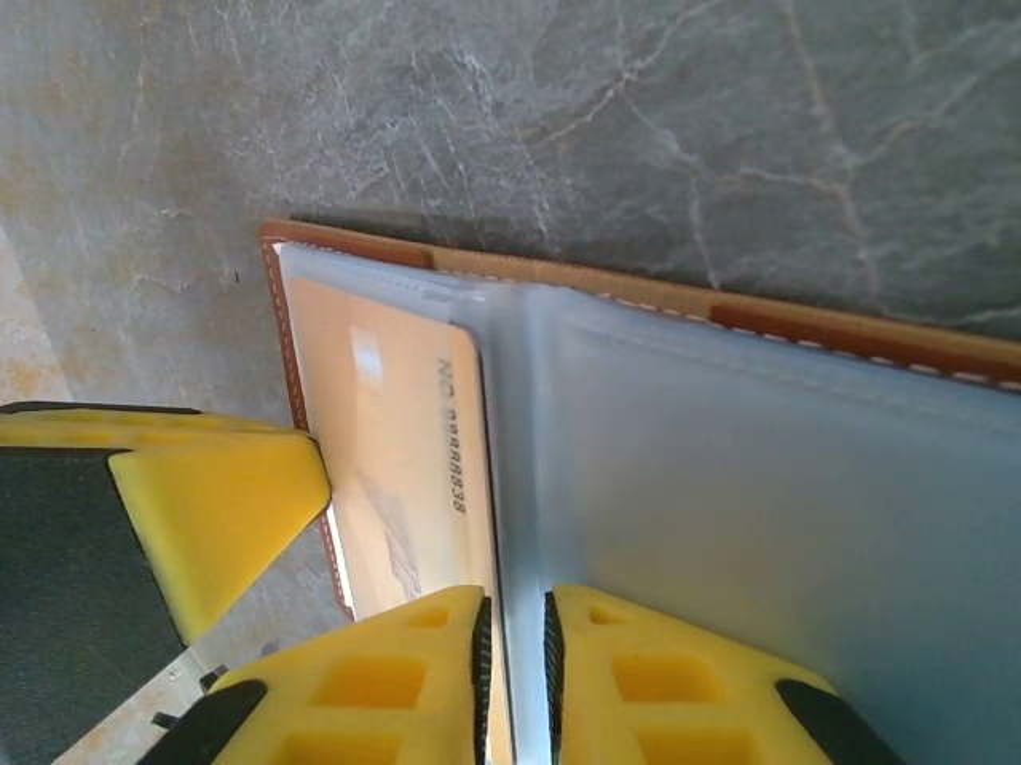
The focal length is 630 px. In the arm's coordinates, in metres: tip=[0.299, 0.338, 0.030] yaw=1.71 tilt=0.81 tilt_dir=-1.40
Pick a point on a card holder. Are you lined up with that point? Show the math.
Card holder: pixel (830, 327)
Where the gripper would land if lowered vertically: (527, 606)
Gap right in the image ≈ 0.030 m
Gap up in the image ≈ 0.052 m
Image right, in the arm's axes = (cos(yaw), sin(yaw)) = (cos(1.71), sin(1.71)) = (-0.139, 0.990)
Image up, in the arm's axes = (-sin(yaw), cos(yaw)) = (-0.990, -0.139)
Move = gap right × image right + gap up × image up = 0.030 × (-0.139, 0.990) + 0.052 × (-0.990, -0.139) = (-0.056, 0.022) m
New position = tip + move = (0.299, 0.338) + (-0.056, 0.022) = (0.243, 0.360) m
Distance to move = √((-0.056)² + 0.022²) = 0.060 m
Lined up (within 0.02 m)? 0.060 ≥ 0.02, so no
